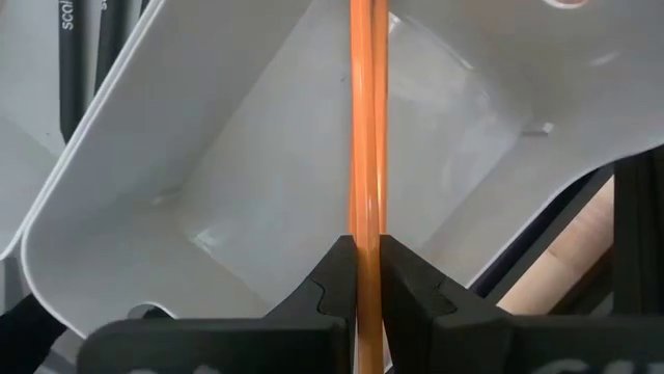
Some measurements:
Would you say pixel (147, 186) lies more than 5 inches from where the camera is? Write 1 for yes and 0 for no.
1
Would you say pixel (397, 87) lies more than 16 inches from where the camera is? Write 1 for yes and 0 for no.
0
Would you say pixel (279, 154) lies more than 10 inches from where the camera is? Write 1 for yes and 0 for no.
0
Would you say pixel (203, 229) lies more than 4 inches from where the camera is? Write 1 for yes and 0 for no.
1
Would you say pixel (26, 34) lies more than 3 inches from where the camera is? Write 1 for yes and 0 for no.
1
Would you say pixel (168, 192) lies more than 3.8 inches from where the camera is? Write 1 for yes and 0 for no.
1
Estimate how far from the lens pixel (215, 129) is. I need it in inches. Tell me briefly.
Somewhere near 7.0 inches.
